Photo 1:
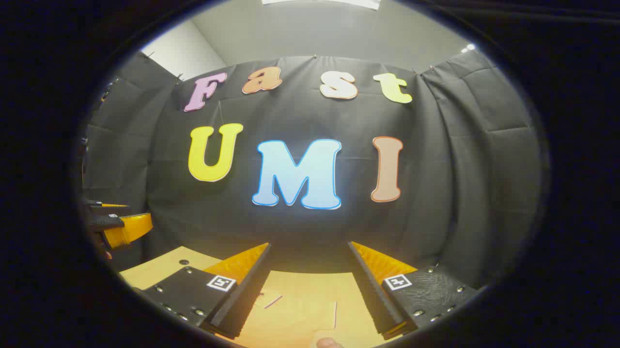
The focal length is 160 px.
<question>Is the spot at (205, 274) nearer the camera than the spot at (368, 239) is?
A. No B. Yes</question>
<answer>B. Yes</answer>
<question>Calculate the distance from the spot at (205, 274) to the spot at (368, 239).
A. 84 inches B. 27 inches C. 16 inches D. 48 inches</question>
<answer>B. 27 inches</answer>
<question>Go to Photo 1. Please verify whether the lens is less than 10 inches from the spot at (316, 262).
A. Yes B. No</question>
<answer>B. No</answer>
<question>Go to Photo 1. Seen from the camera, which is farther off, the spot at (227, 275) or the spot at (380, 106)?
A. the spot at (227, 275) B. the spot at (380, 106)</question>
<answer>B. the spot at (380, 106)</answer>
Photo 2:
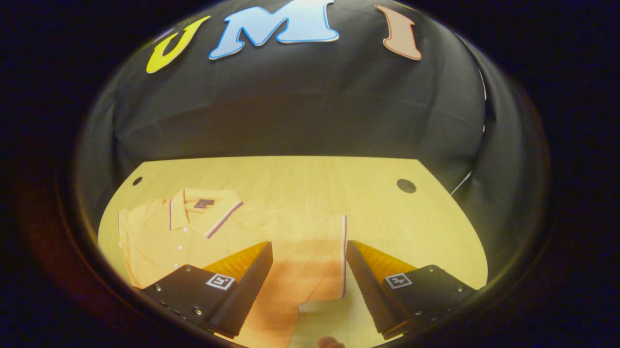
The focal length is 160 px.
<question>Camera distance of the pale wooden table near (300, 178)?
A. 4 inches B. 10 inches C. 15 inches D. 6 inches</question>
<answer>C. 15 inches</answer>
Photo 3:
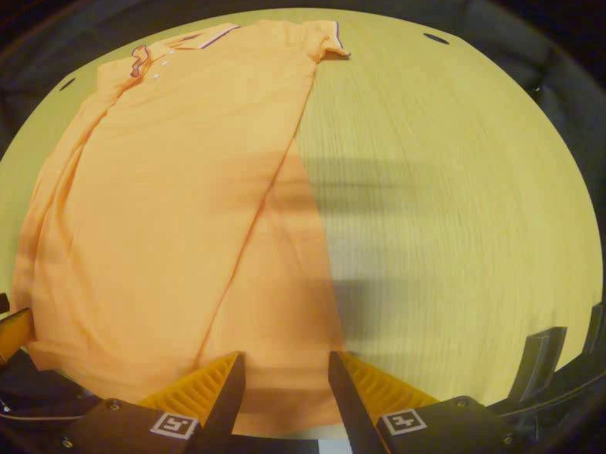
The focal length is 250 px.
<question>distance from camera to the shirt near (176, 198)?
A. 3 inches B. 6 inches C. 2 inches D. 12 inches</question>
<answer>B. 6 inches</answer>
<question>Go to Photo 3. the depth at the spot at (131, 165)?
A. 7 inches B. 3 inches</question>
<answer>A. 7 inches</answer>
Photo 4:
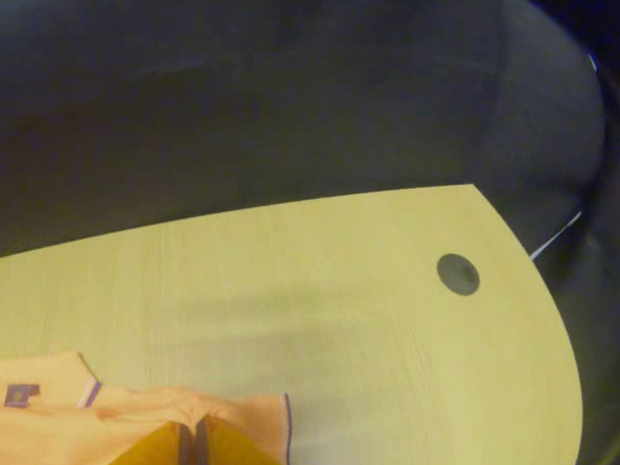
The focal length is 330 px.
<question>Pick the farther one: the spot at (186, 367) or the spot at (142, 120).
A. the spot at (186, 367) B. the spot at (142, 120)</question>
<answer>B. the spot at (142, 120)</answer>
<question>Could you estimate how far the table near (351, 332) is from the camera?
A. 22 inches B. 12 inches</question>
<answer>B. 12 inches</answer>
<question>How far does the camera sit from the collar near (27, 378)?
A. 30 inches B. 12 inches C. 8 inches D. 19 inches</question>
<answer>C. 8 inches</answer>
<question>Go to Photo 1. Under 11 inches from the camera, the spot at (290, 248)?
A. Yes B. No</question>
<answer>B. No</answer>
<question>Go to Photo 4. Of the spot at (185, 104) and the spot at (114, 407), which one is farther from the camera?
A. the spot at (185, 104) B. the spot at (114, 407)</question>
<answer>A. the spot at (185, 104)</answer>
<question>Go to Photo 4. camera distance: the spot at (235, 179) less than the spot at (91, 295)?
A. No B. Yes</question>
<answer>A. No</answer>
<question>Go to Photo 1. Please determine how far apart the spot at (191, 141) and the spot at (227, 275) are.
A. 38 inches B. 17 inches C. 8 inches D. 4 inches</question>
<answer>A. 38 inches</answer>
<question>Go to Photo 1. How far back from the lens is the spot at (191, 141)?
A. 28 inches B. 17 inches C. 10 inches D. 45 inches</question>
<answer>A. 28 inches</answer>
